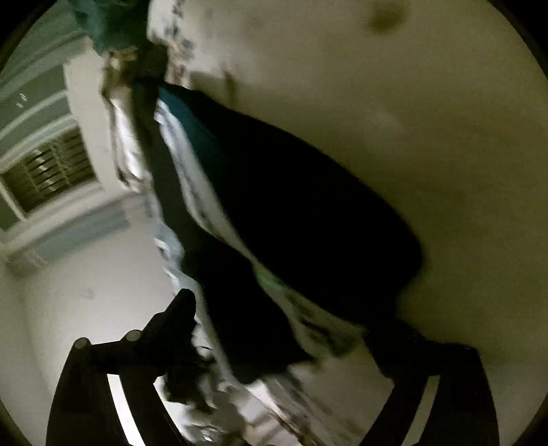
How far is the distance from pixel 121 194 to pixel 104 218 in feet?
0.98

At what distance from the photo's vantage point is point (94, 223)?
1550 mm

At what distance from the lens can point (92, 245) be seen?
169.3 centimetres

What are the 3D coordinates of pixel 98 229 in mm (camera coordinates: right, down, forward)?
(-1778, -17, 1606)

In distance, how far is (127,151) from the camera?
1.076 ft

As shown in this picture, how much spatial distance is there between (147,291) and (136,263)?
1.099 ft

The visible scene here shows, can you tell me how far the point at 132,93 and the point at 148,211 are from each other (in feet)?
6.54

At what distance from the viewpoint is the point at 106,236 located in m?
1.76

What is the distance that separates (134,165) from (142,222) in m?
1.98

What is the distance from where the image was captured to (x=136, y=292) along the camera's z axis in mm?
1831

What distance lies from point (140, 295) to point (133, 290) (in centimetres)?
10.2

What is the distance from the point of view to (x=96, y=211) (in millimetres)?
1606

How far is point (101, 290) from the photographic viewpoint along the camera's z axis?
5.492 feet

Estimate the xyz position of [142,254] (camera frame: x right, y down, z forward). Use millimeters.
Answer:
(-1425, 260, 1997)

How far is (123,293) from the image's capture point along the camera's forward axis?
1772 millimetres

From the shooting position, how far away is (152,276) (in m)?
1.96

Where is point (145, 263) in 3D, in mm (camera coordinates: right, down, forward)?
(-1385, 353, 1973)
